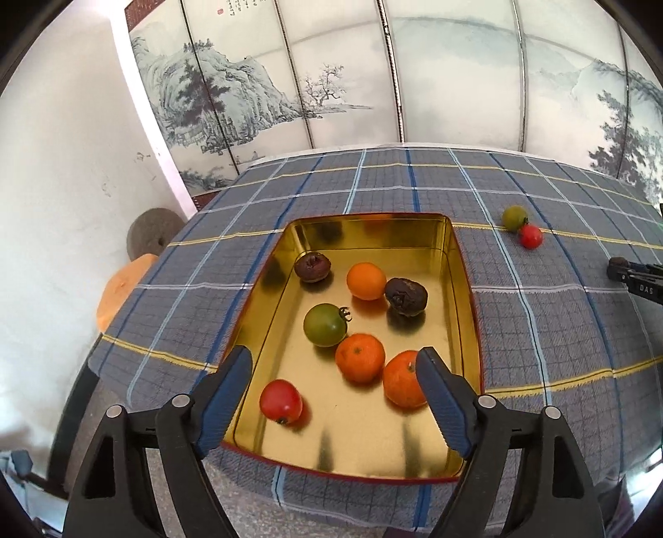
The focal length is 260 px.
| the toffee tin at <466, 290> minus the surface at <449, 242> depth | -2.2 inches |
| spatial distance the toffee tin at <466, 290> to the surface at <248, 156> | 54.7 inches |
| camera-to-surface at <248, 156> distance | 48.8 inches |
